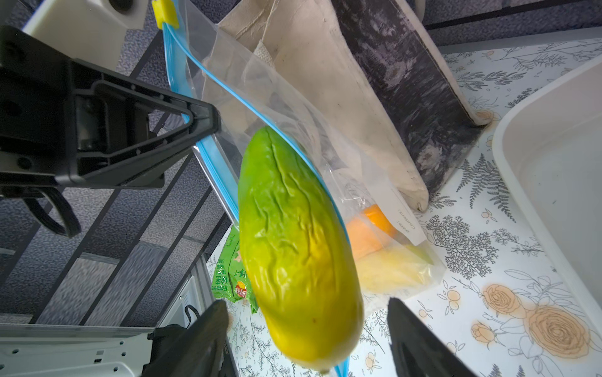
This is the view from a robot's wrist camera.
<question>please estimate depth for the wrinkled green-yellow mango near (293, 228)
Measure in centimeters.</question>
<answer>9.6 cm</answer>
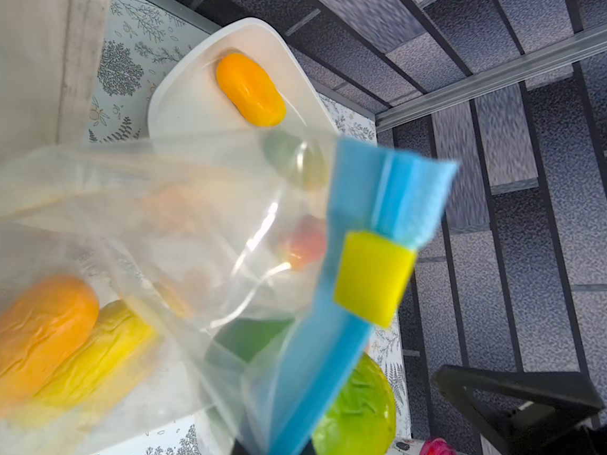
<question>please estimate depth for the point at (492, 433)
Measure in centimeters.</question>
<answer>21.2 cm</answer>
